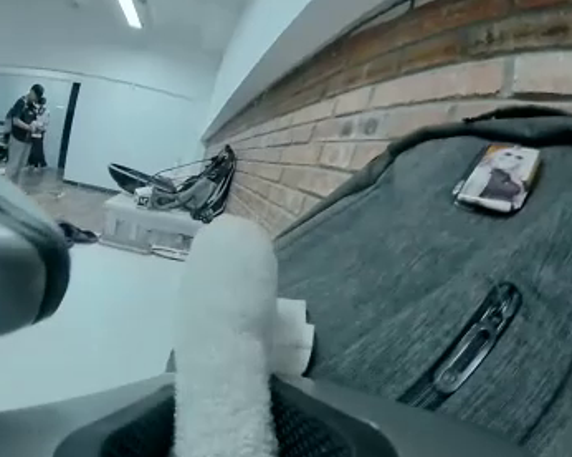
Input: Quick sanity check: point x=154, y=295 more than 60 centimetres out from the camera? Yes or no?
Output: no
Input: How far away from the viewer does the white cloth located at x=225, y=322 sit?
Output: 8.5 centimetres
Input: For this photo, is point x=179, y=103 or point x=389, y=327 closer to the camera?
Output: point x=389, y=327
